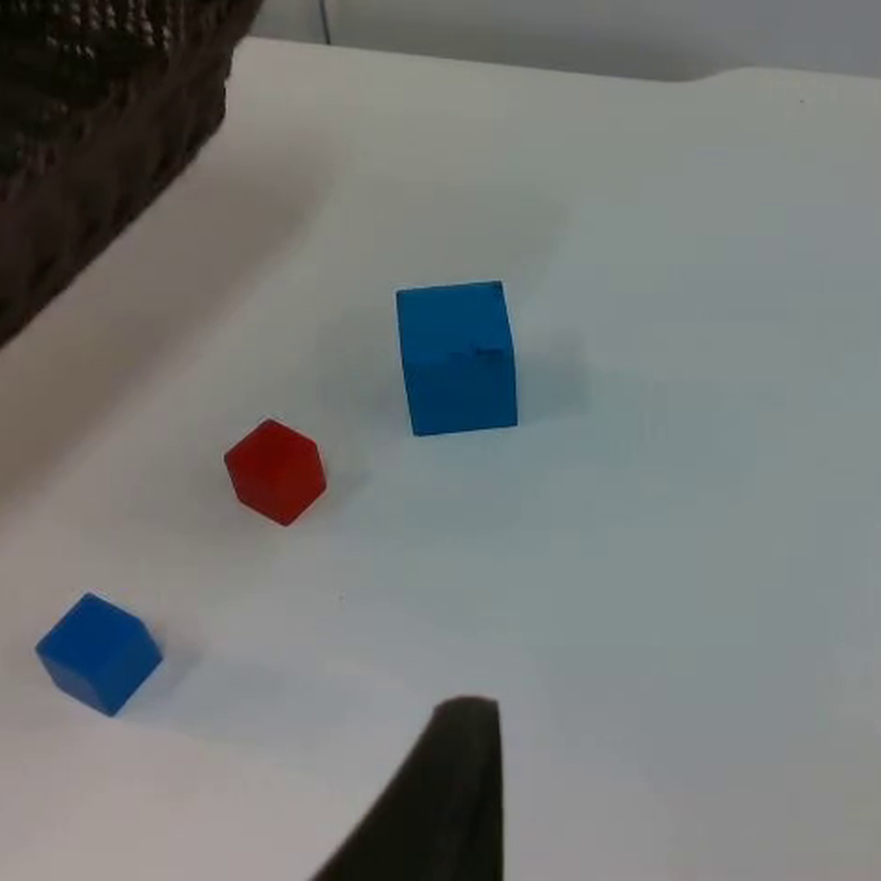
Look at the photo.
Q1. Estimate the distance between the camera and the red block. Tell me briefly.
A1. Somewhere near 47.1 centimetres.

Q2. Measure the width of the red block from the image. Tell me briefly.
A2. 3.9 centimetres or so.

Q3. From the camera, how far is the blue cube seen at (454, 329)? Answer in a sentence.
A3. The blue cube seen at (454, 329) sits about 49.3 centimetres away.

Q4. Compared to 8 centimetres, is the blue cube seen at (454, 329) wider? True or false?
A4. false

